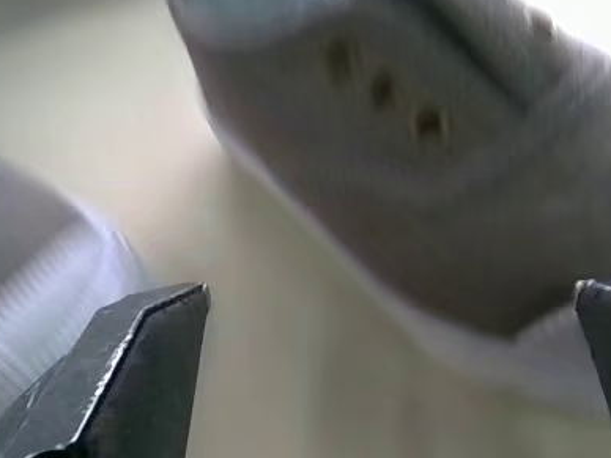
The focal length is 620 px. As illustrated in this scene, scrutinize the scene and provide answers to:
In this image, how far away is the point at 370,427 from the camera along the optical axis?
0.122 meters

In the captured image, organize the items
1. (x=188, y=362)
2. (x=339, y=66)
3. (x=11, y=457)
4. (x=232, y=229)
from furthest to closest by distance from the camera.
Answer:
(x=232, y=229) → (x=339, y=66) → (x=188, y=362) → (x=11, y=457)

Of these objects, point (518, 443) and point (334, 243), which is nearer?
point (518, 443)

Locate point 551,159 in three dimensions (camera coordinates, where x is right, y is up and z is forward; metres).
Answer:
(0.044, 0.013, 0.110)

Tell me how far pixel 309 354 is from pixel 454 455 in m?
0.038

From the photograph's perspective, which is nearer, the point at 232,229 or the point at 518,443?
the point at 518,443

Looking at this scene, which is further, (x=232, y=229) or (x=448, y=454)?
(x=232, y=229)

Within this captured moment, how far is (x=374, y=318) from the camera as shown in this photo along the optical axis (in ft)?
0.446

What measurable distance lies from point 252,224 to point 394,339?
0.055 metres

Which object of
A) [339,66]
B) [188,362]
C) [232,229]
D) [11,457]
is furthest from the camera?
[232,229]

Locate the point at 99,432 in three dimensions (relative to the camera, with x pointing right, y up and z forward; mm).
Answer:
(-20, -20, 61)

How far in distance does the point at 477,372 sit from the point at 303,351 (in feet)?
0.126

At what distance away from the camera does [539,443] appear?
0.108 meters

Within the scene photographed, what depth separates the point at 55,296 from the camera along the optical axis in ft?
0.453

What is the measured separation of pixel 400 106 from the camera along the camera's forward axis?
0.394ft

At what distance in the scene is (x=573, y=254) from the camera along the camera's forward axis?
0.362 ft

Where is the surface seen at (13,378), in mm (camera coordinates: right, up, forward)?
(-59, -30, 126)

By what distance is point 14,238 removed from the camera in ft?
0.471

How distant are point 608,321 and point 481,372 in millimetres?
35

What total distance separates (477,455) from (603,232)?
0.155 ft

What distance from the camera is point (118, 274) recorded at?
152 millimetres

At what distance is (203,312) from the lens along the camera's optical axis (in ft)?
0.342

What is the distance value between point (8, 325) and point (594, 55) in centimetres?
12.8
